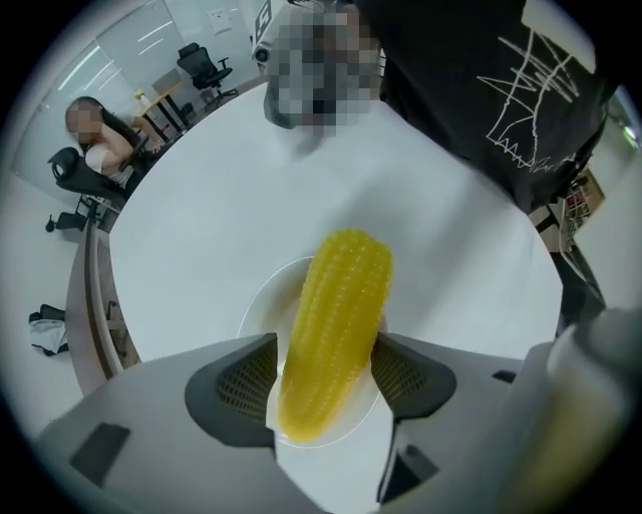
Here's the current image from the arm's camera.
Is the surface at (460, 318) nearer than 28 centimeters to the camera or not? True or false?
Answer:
True.
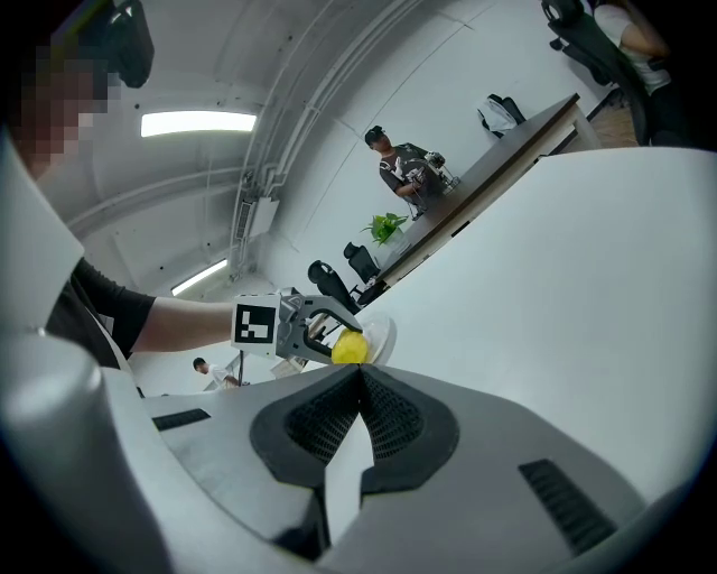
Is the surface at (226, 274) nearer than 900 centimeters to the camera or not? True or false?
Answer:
True.
